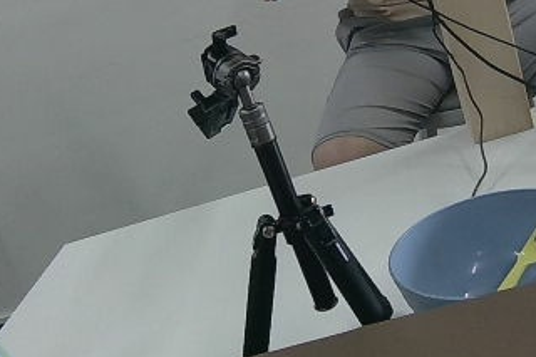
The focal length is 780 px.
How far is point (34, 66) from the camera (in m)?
2.458
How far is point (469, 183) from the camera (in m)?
1.067
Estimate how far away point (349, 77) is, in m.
1.489
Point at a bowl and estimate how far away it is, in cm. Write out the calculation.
Position in the image: (454, 257)
Opposite edges: (483, 195), (504, 276)
Size in the image = sqrt((504 - 483)^2 + (276 - 195)^2) = 84 px
Actual size: about 8.5 cm
Distance from the camera = focal length * actual size / size in the image = 780 * 8.5 / 84 = 78.9 cm
